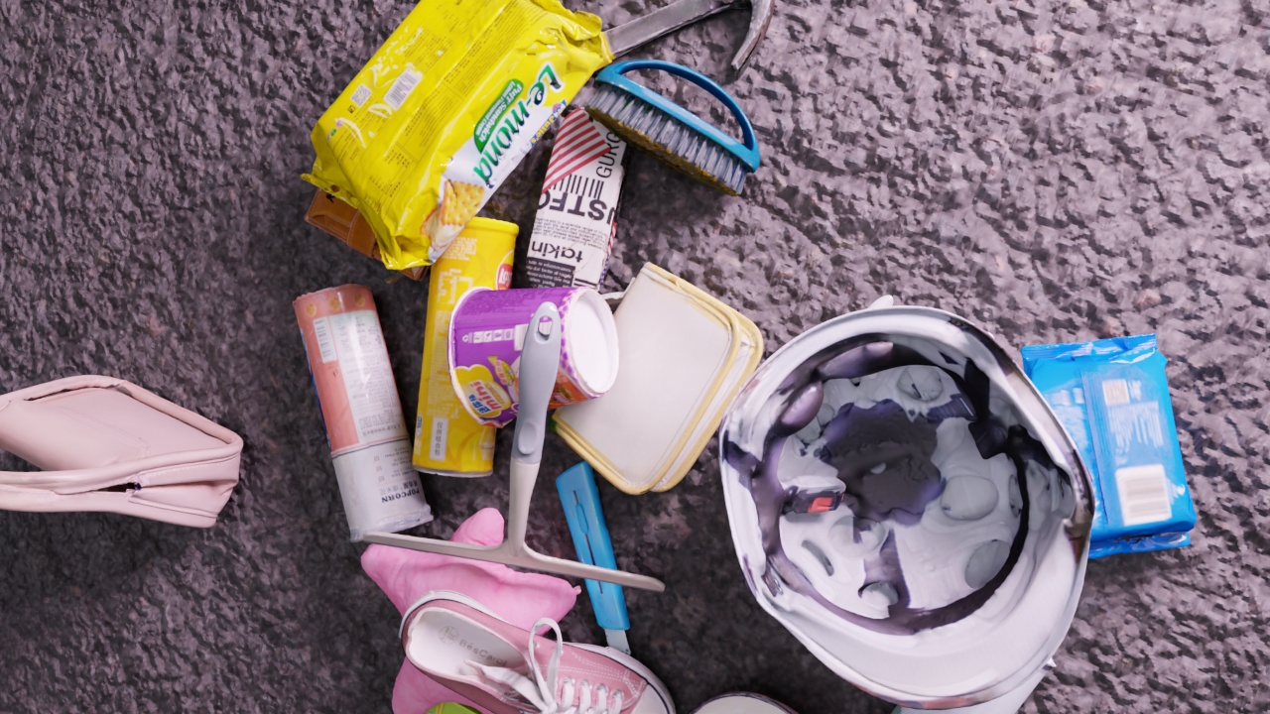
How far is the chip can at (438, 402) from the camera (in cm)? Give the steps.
Edge pixels: (478, 217), (450, 476)
True span parallel to the image plane ≈ 21.9 cm
Apparent span = √((478 - 450)² + (476 - 217)²) = 261 px
Focal length ≈ 910 px
Depth = focal length × true span / apparent span = 910 × 21.9 / 261 = 76.4 cm
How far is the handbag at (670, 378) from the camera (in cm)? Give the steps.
Edge pixels: (710, 295), (597, 472)
True span parallel to the image plane ≈ 17.1 cm
Apparent span = √((710 - 597)² + (472 - 295)²) = 210 px
Depth = focal length × true span / apparent span = 910 × 17.1 / 210 = 74.1 cm
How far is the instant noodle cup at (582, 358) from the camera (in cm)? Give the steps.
Edge pixels: (448, 357), (618, 357)
True span parallel to the image plane ≈ 13.0 cm
Apparent span = 618 - 448 = 170 px
Depth = focal length × true span / apparent span = 910 × 13.0 / 170 = 69.6 cm
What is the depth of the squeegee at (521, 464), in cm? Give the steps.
Edge pixels: (542, 303), (661, 591)
True span parallel to the image plane ≈ 22.6 cm
Apparent span = √((661 - 542)² + (591 - 303)²) = 312 px
Depth = focal length × true span / apparent span = 910 × 22.6 / 312 = 65.9 cm
